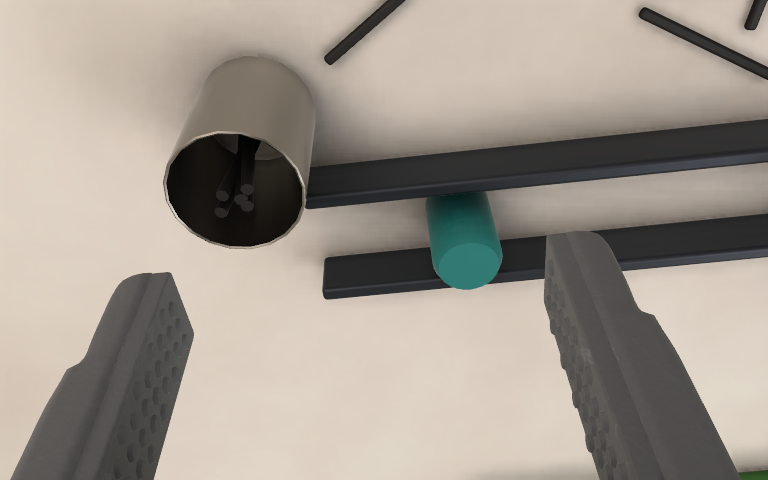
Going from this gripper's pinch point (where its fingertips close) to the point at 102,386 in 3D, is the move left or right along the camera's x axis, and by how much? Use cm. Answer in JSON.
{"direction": "left", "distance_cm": 3.9}

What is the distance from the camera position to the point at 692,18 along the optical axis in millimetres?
363

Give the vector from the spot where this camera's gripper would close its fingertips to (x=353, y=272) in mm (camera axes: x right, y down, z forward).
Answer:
(-15, 12, 306)

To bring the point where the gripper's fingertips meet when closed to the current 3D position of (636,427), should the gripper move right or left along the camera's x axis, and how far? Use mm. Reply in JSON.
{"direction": "right", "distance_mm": 37}

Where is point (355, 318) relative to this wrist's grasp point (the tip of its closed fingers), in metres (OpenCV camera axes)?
(-0.016, 0.048, 0.359)

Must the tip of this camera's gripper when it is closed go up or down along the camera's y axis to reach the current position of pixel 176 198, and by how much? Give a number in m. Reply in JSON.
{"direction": "up", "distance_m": 0.029}

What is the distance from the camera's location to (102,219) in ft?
1.414

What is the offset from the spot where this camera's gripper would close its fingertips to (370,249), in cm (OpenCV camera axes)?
(-0.5, -0.2, 32.1)

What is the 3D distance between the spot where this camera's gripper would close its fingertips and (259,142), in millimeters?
251

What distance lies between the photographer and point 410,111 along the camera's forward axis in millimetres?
391

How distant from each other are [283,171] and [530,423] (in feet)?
1.042

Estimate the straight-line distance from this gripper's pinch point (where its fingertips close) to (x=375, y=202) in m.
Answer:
0.259

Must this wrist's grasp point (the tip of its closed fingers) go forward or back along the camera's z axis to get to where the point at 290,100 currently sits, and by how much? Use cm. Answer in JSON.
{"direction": "forward", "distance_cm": 21.4}

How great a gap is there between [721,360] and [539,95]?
0.282 m

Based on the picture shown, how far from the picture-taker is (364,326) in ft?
1.619

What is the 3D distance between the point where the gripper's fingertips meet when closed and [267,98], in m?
0.222

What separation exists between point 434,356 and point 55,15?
33.4 centimetres

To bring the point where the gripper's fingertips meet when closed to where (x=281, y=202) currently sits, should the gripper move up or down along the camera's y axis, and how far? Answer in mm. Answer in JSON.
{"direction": "up", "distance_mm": 29}

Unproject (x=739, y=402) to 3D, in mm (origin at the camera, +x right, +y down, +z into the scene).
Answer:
(291, 133, 557)

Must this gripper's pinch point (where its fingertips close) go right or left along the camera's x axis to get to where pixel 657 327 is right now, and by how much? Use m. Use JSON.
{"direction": "right", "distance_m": 0.045}
